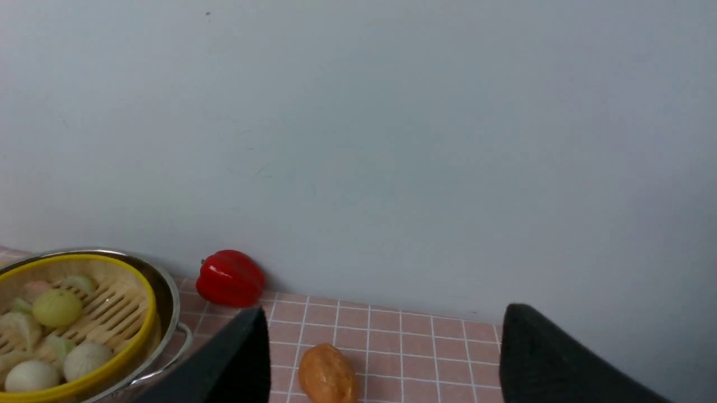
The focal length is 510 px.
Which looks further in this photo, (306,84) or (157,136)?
(157,136)

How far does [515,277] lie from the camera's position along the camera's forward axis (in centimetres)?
74.2

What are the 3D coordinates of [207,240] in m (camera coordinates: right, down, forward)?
(-0.243, 0.045, 0.767)

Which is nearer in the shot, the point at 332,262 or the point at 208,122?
the point at 208,122

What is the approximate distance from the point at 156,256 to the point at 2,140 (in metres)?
0.259

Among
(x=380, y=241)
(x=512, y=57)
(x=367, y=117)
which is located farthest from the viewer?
(x=380, y=241)

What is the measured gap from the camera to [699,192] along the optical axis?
0.634 meters

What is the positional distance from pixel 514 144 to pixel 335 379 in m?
0.357

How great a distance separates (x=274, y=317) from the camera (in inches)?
29.78

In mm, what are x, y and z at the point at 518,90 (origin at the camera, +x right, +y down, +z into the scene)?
(173, -139, 589)

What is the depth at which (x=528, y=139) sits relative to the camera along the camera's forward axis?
621 millimetres

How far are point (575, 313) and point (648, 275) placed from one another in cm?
11.6

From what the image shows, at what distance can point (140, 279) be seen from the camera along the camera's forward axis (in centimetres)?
66.0

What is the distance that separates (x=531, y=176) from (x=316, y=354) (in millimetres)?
352

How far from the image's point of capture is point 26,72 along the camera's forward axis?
0.642m

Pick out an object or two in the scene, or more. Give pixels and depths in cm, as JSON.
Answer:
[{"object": "steamer", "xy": [132, 342], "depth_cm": 59.3}, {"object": "pot", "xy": [167, 304], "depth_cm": 66.8}]

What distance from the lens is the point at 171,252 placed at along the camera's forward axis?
0.786 m

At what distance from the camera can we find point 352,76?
601 millimetres
